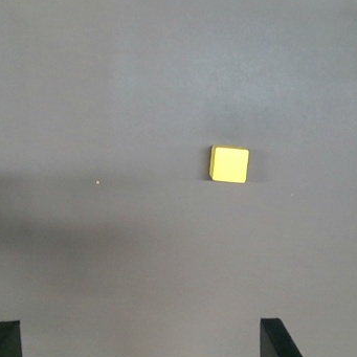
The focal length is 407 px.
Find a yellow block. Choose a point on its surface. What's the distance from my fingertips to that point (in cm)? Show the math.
Where the fingertips would meet: at (141, 327), depth ≈ 16.4 cm
Yellow block: at (228, 163), depth ≈ 60.4 cm
Forward = object depth - fingertip depth = 60.4 - 16.4 = 44.0 cm
Right of the fingertips ≈ 10.1 cm
Down from the fingertips ≈ -8.3 cm
Total distance = √(forward² + right² + down²) = √(44.0² + 10.1² + (-8.3)²) = 45.9 cm
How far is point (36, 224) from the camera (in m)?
0.666
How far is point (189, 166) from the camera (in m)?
0.647
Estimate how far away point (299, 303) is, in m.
0.678
